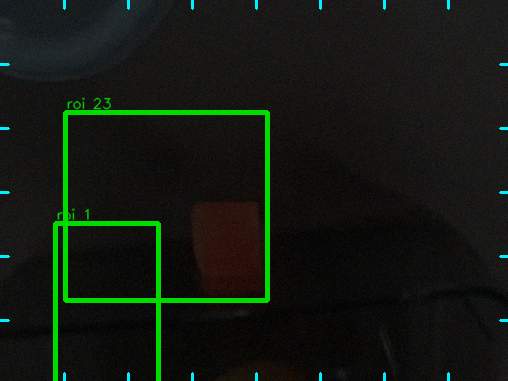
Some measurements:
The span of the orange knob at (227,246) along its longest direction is 2.3 centimeters.
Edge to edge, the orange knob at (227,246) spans 1.6 centimeters.
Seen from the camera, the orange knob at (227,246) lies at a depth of 14.0 centimeters.
